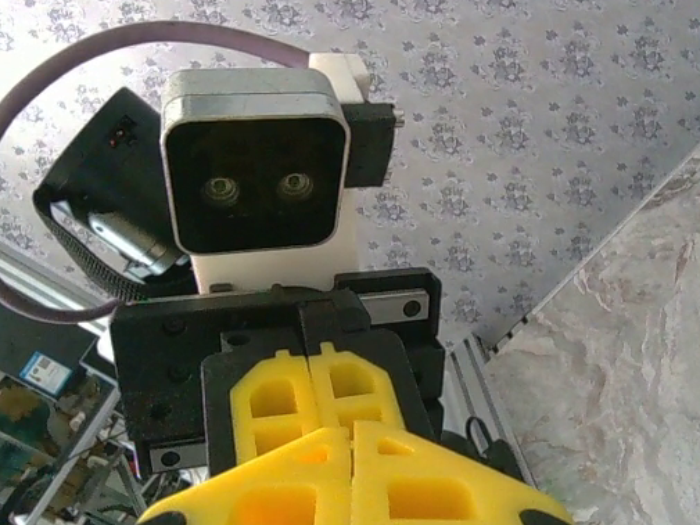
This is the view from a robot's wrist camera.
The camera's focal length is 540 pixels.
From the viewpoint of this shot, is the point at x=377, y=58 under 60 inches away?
yes
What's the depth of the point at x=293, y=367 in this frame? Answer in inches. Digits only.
5.3
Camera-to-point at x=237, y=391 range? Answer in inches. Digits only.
5.0
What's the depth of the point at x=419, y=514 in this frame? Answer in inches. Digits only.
2.9
